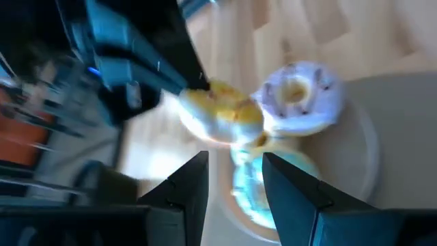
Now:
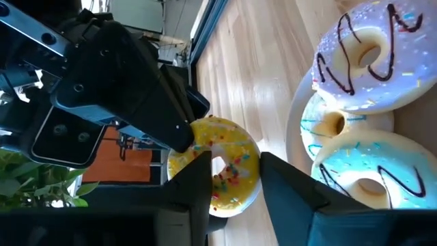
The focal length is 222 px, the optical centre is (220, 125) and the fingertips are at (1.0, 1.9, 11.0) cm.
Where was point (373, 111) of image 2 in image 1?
[293, 133]
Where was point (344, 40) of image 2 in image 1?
[286, 80]
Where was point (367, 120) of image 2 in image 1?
[285, 140]
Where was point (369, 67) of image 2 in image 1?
[297, 103]
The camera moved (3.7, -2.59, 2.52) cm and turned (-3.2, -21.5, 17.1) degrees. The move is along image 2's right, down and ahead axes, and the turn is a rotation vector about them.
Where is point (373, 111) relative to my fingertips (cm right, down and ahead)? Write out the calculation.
Match in image 1: (293, 133)
Lens distortion: small
With the camera's turn undone = (293, 133) rotated by (3.2, 21.5, -17.1) degrees = (400, 80)
Disparity in y = 80 − 111 = -31 px
Pixels from centre = 80 − 125 = -45 px
Depth = (focal length × move down − pixels from centre × move ahead) ÷ disparity = (222 × (-2.59) − (-45) × 2.52) ÷ (-31) = (-574.98 − (-113.4)) ÷ (-31) = -461.58 ÷ (-31) = 14.9 cm
Right of the camera ≈ 10.5 cm
Down from the camera ≈ -1.0 cm
From the fingertips = (right, down, depth) − fingertips = (10.5, -1.0, 14.9) − (1.0, 1.9, 11.0) = (9.5, -2.9, 3.9) cm
Would the fingertips close on that exact spot? no
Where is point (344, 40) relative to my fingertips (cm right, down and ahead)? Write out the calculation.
Match in image 1: (286, 80)
Lens distortion: small
With the camera's turn undone = (286, 80) rotated by (3.2, 21.5, -17.1) degrees = (371, 21)
Disparity in x = 371 − 344 = 27 px
Pixels from centre = 371 − 220 = 151 px
Depth = (focal length × move right − pixels from centre × move ahead) ÷ disparity = (222 × 3.7 − 151 × 2.52) ÷ 27 = (821.4 − 380.52) ÷ 27 = 440.88 ÷ 27 = 16.3 cm
Right of the camera ≈ 9.3 cm
Down from the camera ≈ -6.3 cm
From the fingertips = (right, down, depth) − fingertips = (9.3, -6.3, 16.3) − (1.0, 1.9, 11.0) = (8.3, -8.2, 5.3) cm
Would the fingertips close on that exact spot? no
